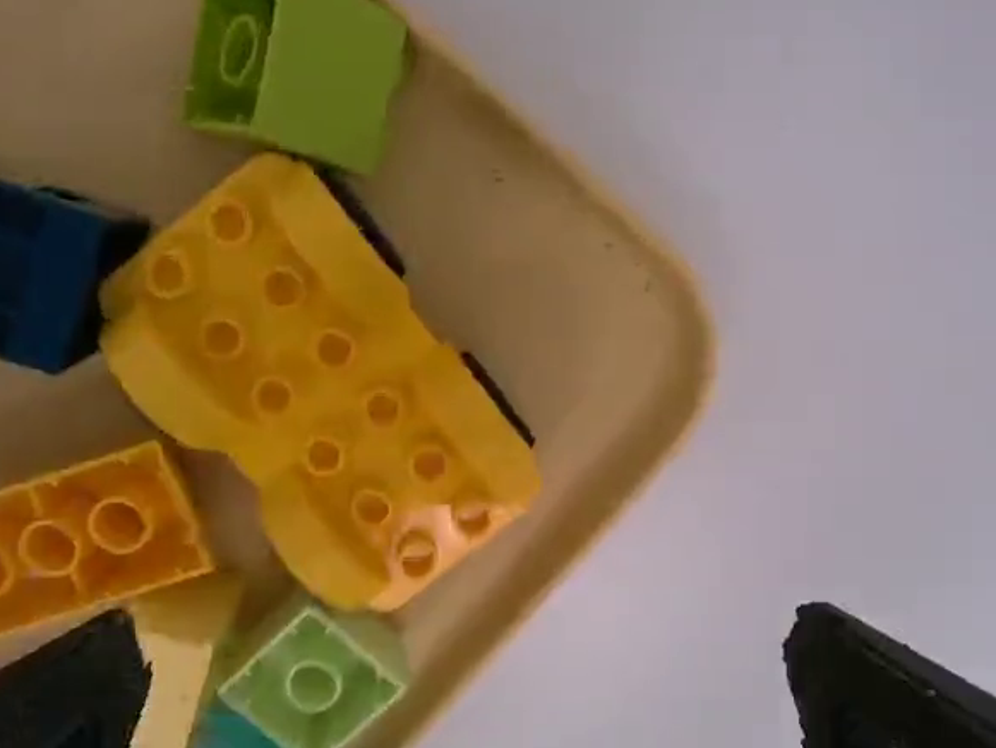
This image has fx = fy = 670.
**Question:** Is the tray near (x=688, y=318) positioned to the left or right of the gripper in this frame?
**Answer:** right

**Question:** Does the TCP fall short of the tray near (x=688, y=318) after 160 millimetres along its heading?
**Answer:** No.

